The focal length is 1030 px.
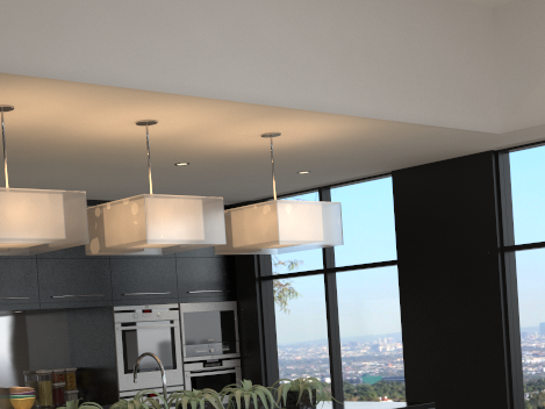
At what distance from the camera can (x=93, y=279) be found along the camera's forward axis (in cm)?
830

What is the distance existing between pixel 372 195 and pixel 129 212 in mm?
3583

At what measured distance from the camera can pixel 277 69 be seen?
220 inches

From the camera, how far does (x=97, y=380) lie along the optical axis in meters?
8.54

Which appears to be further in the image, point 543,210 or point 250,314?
point 250,314

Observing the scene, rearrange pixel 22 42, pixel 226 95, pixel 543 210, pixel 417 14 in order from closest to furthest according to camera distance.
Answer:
pixel 22 42
pixel 226 95
pixel 417 14
pixel 543 210

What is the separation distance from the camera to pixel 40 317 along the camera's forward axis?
8674 mm

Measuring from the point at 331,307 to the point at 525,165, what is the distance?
2.04m

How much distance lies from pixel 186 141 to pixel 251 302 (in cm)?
328

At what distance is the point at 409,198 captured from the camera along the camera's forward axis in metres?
8.14

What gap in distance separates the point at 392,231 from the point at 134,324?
7.35 feet

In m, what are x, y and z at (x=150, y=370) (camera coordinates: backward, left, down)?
(-8.59, 1.03, 1.40)

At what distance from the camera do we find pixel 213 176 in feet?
25.4

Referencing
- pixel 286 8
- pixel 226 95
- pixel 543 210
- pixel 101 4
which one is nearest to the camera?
pixel 101 4

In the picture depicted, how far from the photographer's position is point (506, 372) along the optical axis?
7482 millimetres

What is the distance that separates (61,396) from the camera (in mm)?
8537

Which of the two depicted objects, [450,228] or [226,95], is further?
[450,228]

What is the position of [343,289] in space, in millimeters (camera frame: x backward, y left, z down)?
(-8693, -589, 716)

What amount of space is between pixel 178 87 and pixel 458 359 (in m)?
3.67

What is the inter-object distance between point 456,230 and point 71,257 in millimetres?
2980

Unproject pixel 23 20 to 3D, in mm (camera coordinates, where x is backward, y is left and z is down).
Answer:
(-4496, 1077, -795)

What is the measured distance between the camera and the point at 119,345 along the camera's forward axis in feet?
27.5

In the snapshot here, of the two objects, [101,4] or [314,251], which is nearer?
[101,4]
